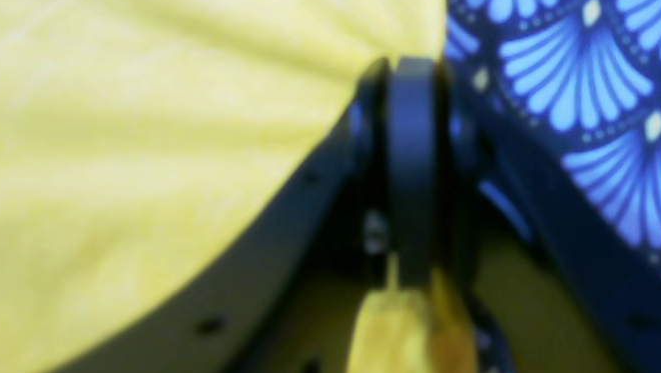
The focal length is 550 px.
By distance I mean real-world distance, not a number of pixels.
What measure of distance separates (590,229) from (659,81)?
0.058 meters

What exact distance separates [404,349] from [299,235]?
0.162ft

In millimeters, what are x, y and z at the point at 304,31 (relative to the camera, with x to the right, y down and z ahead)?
(-5, -34, 122)

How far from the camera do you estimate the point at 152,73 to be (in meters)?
0.131

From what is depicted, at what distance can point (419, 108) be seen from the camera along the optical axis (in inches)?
3.60

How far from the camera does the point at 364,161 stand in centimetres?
9.0

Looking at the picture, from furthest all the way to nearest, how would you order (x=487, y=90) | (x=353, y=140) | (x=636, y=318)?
1. (x=487, y=90)
2. (x=353, y=140)
3. (x=636, y=318)

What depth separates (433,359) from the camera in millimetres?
111

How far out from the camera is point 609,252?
6.6 centimetres

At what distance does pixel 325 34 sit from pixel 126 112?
4.8cm

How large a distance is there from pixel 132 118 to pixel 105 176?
1.4 cm

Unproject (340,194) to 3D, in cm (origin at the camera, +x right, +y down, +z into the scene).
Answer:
(0.2, 0.1, 8.2)

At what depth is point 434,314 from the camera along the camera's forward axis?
0.111 metres

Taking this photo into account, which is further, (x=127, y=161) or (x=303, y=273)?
(x=127, y=161)

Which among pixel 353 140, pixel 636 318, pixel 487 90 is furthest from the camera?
pixel 487 90

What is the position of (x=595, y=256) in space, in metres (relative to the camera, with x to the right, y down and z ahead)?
(0.033, 0.009, 0.065)

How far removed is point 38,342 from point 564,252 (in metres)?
0.117

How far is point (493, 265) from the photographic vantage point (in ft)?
0.290

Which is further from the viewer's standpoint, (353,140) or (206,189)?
(206,189)

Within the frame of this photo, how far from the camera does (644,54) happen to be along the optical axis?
0.107m

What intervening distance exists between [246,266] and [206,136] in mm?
62

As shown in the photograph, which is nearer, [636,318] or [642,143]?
[636,318]

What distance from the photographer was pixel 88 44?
0.443ft
